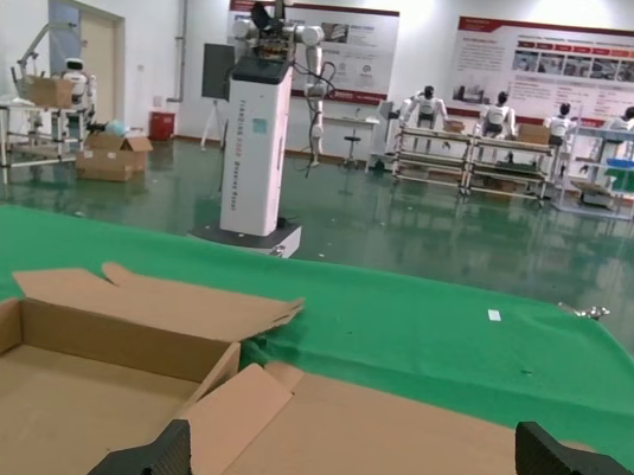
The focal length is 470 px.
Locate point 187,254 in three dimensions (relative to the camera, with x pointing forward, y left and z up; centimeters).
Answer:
(82.9, 23.0, -3.0)

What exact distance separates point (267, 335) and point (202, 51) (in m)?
7.162

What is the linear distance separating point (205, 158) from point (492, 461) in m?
6.396

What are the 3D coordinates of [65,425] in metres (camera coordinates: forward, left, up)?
(0.387, 0.212, -0.159)

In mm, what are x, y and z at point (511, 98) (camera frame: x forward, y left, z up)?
(6264, -2632, 1880)

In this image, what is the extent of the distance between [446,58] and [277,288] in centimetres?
641.9

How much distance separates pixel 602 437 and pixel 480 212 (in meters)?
4.877

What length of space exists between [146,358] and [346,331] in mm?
252

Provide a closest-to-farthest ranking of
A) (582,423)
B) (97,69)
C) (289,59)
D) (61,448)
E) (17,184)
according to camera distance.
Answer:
(61,448), (582,423), (289,59), (17,184), (97,69)

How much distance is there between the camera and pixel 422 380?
51.7 centimetres

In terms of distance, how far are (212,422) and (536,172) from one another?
246.03 inches

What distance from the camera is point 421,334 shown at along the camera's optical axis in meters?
0.625

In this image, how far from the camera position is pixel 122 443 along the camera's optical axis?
376 mm

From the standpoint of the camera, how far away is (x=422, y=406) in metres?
0.466

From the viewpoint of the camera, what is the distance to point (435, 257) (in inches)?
138.41

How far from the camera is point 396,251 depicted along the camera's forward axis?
3572mm

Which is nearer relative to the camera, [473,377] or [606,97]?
[473,377]

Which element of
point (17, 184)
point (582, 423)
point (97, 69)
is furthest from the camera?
point (97, 69)

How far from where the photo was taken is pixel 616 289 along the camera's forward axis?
325.0 centimetres

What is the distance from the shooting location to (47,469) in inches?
13.32

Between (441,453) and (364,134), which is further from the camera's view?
(364,134)

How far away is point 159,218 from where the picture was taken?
12.347 ft

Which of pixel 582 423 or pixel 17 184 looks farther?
pixel 17 184
